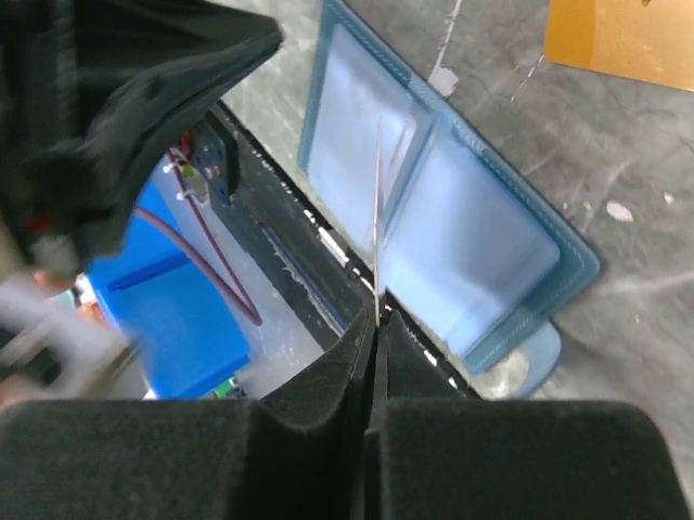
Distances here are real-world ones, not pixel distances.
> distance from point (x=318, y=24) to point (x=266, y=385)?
around 48cm
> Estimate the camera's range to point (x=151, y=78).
around 15cm
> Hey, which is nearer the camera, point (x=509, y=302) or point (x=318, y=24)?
point (x=509, y=302)
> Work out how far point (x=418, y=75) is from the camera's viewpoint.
around 18cm
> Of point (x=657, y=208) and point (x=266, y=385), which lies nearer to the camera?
point (x=657, y=208)
